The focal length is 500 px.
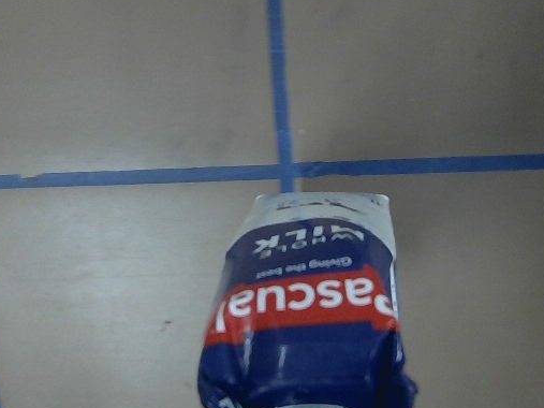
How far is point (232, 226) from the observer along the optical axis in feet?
1.144

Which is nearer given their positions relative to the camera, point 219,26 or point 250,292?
point 250,292

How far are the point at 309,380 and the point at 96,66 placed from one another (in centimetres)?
28.4

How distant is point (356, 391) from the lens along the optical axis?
11.9cm

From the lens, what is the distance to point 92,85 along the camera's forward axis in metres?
0.338

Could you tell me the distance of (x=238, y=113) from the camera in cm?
33.3

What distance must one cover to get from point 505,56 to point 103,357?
0.350 m

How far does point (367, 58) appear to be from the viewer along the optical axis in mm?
319

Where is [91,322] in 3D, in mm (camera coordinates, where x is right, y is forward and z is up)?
(-137, 374, -90)

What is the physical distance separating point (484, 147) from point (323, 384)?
251mm

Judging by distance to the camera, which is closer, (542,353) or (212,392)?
(212,392)

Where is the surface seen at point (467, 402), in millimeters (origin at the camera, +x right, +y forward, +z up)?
(142, 359, -144)

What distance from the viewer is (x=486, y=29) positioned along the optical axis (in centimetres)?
31.0

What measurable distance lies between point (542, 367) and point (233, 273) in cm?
29.7

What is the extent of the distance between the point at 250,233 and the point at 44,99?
0.241m

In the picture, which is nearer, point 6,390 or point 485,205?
point 485,205

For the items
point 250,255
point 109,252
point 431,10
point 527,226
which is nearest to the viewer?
point 250,255

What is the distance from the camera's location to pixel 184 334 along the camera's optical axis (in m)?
0.369

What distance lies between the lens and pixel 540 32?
1.009 ft

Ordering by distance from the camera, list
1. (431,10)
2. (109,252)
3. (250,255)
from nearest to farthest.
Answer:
(250,255) → (431,10) → (109,252)

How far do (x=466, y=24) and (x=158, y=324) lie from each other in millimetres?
291

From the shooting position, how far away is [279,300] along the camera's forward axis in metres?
0.133

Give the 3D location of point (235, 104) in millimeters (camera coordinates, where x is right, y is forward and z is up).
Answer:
(-24, 332, 65)
